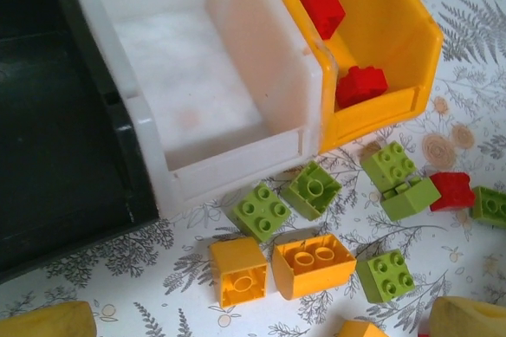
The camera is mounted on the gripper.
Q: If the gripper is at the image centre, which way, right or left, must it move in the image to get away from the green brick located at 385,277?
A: left
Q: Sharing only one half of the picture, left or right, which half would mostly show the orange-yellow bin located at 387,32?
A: right
